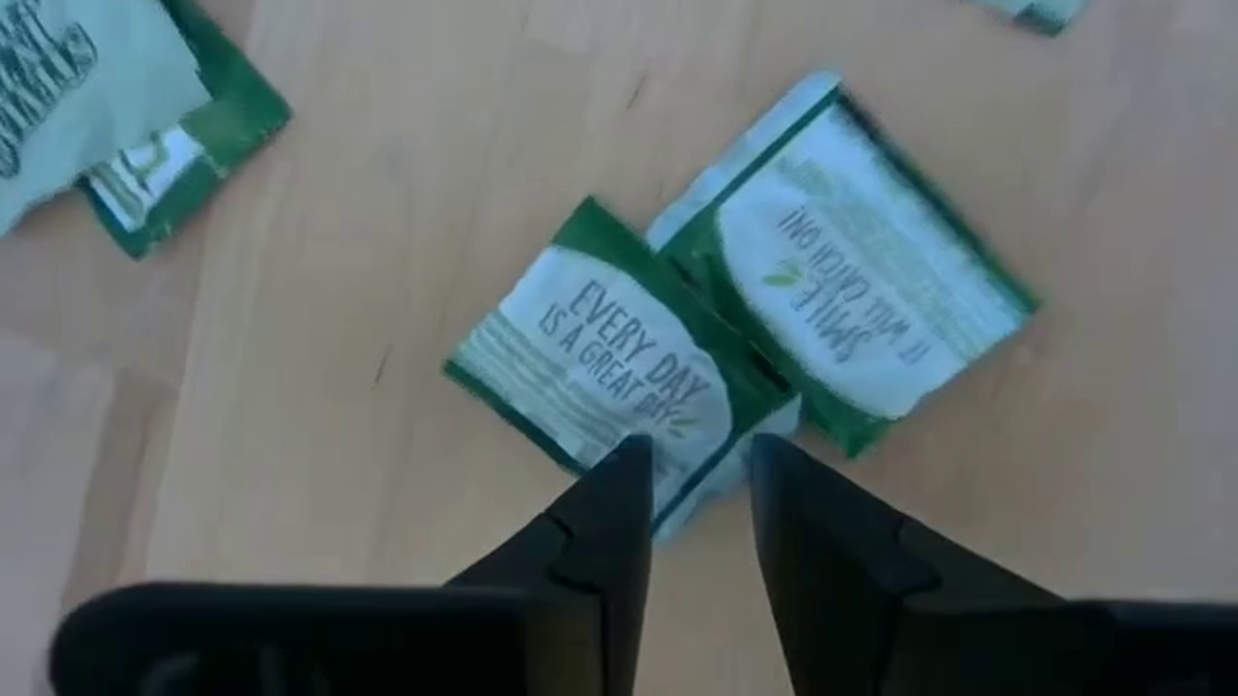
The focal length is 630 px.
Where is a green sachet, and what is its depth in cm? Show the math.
Position in the image: (604, 360)
Edges: (519, 285), (742, 479)
Apparent size = sqrt((742 - 519)^2 + (479 - 285)^2) = 296 px
Actual size: about 5.1 cm
Depth = focal length * actual size / apparent size = 630 * 5.1 / 296 = 10.9 cm
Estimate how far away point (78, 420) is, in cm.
12.1
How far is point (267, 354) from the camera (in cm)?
11.6
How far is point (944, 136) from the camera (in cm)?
10.0
